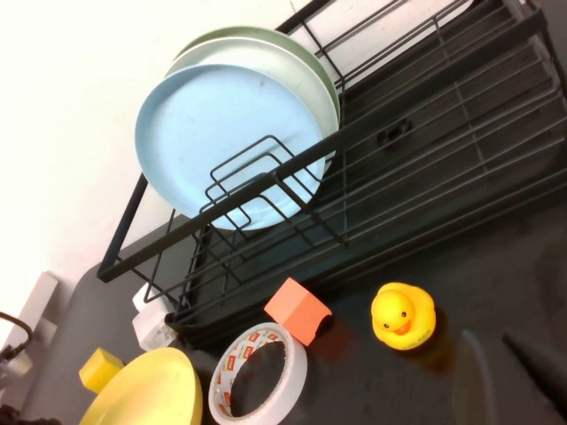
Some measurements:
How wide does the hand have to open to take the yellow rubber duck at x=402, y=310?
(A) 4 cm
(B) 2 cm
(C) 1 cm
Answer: A
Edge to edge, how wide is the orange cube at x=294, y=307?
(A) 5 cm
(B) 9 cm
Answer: A
